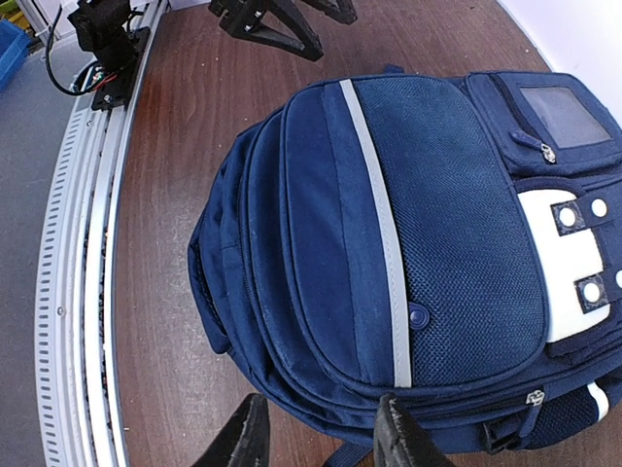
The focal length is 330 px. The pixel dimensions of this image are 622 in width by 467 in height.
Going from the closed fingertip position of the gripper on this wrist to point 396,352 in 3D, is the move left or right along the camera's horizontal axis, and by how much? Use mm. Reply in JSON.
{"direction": "right", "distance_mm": 43}

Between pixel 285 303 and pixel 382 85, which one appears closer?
pixel 285 303

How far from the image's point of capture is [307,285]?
18.9 cm

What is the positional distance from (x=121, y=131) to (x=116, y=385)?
33.1 centimetres

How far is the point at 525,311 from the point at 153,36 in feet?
2.166

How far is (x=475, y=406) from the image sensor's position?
17.4cm

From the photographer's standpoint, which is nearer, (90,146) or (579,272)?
(579,272)

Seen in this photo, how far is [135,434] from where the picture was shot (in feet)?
0.860

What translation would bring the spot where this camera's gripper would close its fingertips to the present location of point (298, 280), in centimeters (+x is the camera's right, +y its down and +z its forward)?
(-1.1, -2.6, 9.8)

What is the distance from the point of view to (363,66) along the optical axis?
1.394ft

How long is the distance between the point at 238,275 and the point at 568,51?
65.1 cm

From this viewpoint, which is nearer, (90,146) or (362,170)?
(362,170)

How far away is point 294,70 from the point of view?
424 millimetres

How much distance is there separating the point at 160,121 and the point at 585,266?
0.492 meters

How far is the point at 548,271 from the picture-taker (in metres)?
0.187

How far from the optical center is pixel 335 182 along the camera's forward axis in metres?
0.212

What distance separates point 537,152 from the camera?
0.715ft

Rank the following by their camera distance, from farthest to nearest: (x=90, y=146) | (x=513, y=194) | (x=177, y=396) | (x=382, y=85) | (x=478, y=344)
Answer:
(x=90, y=146) → (x=177, y=396) → (x=382, y=85) → (x=513, y=194) → (x=478, y=344)

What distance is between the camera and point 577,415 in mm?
168

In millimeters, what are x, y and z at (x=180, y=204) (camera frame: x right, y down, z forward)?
(-154, -30, 352)

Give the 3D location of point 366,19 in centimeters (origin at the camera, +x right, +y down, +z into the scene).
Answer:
(8.6, -35.4, 47.0)

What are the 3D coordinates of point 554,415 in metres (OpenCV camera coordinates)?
(0.178, 0.137, 0.174)

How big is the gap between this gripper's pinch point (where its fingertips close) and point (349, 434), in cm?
12.6

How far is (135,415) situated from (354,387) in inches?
9.96

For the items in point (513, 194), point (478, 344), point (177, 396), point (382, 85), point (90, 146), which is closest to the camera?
point (478, 344)

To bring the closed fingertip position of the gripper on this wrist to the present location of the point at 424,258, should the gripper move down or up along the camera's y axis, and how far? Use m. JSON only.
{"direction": "up", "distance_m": 0.038}

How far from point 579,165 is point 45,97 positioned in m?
0.782
